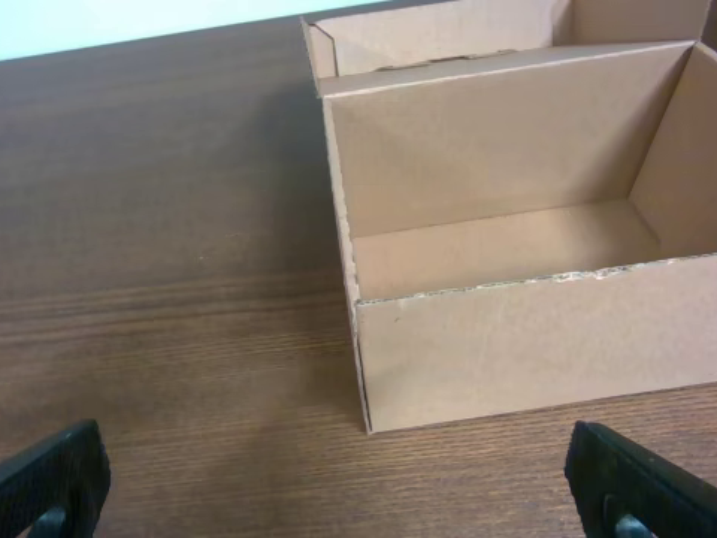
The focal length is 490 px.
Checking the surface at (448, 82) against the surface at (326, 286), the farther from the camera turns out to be the surface at (326, 286).
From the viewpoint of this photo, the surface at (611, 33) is 31.1 cm away.
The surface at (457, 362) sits 18.7 cm from the camera.
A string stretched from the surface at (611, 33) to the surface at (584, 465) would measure 31.1 cm.
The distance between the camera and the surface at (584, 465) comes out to 9.2 cm.
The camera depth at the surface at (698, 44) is 24.3 cm.
